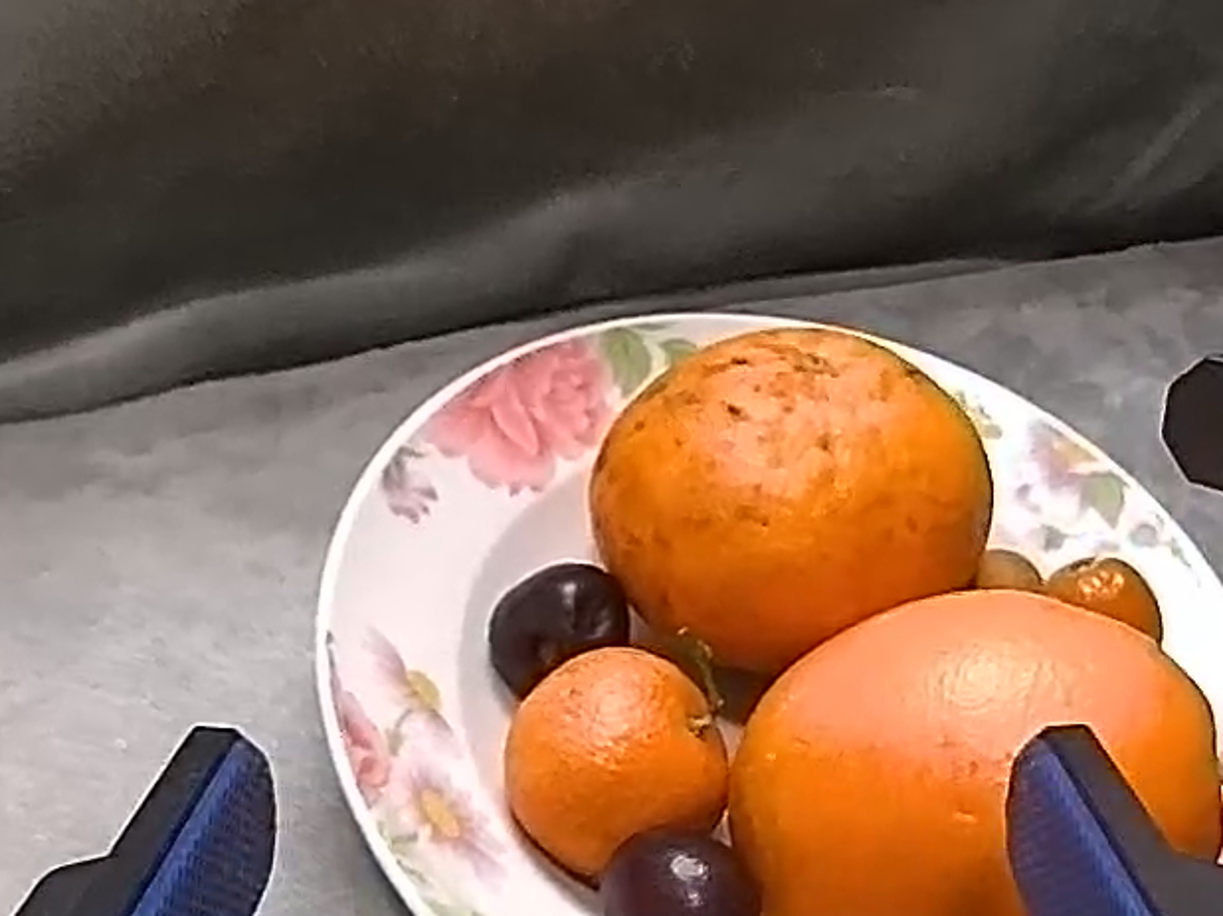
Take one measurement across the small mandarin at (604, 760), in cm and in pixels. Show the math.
True span ≈ 3.6 cm
Opposite edges: (508, 808), (712, 707)
Span in the image = √((712 - 508)² + (808 - 707)²) = 228 px
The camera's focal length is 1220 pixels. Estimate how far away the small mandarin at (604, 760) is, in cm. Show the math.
Distance = focal length · true span / span in the image = 1220 · 3.6 / 228 = 19.3 cm
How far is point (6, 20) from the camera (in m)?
0.206
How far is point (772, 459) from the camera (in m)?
0.197
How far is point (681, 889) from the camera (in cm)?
16.2
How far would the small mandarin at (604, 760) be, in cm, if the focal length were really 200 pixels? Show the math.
Distance = focal length · true span / span in the image = 200 · 3.6 / 228 = 3.2 cm
